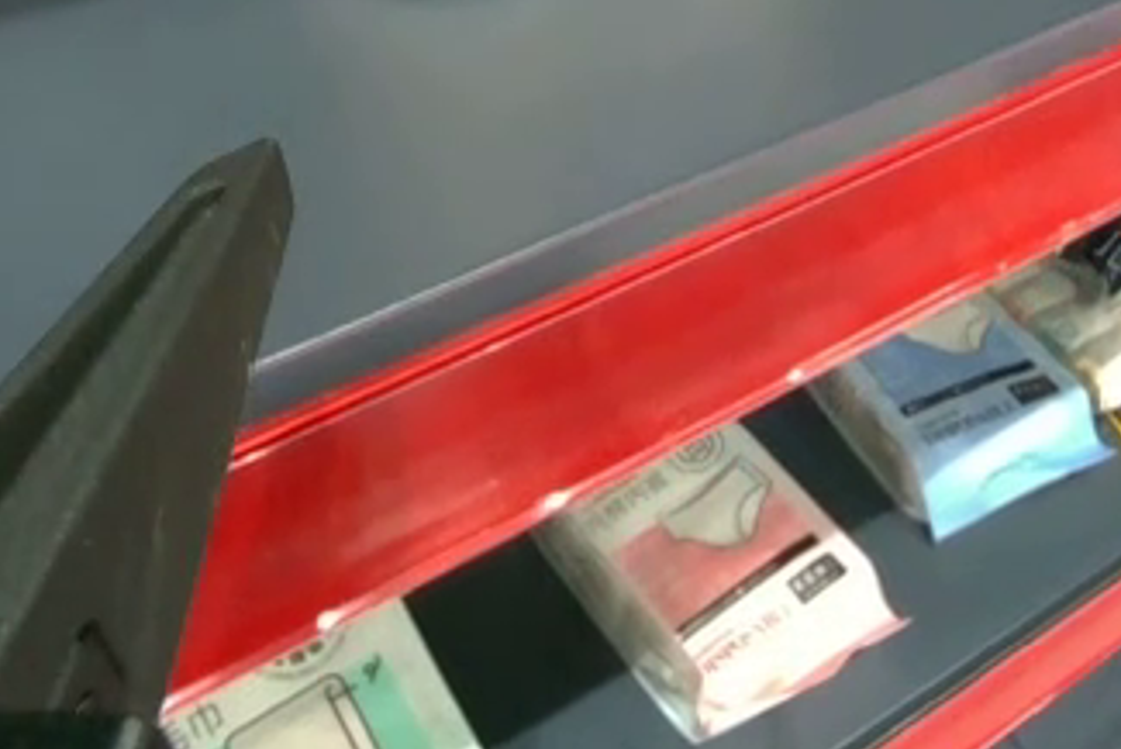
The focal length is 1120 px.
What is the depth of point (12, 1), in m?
0.296
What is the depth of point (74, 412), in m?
0.087
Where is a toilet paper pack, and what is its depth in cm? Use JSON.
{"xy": [722, 581], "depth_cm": 59.0}
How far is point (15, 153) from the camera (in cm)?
25.0
